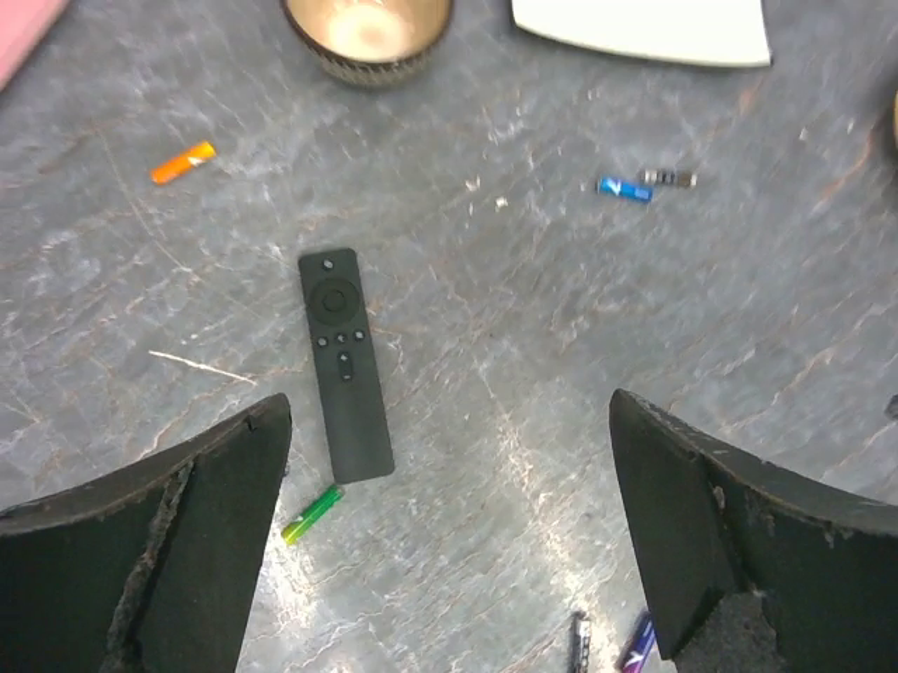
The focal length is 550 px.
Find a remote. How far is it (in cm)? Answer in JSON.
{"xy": [351, 393], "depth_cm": 35.0}
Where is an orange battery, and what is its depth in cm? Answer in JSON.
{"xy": [198, 154], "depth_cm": 36.7}
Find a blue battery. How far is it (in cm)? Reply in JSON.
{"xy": [609, 185], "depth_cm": 40.4}
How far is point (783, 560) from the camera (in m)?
0.07
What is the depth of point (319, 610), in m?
0.34
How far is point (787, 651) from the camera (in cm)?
7.2
